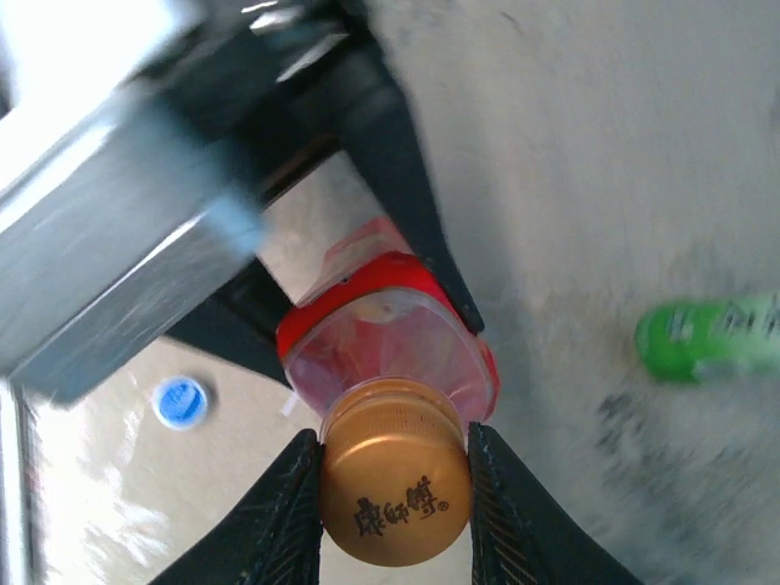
How far must you still advance to be level with the green bottle? Tell me briefly. Answer: Roughly 7.9 inches ahead of the tips.
What lateral offset separates the green bottle from the gripper's fingertips? Tell me briefly. Answer: 8.3 inches right, approximately.
Estimate the distance from the fingertips to the orange cap. Tell me briefly. Answer: 0.4 inches, roughly.
